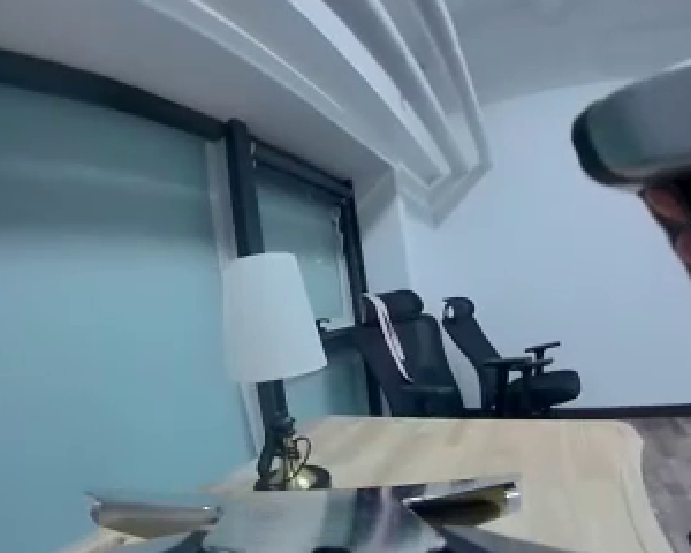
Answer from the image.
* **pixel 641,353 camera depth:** 201.1 centimetres
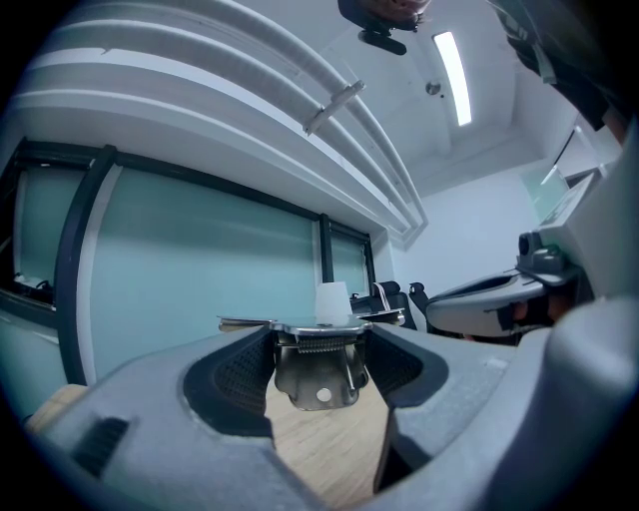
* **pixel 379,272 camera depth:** 182.2 centimetres
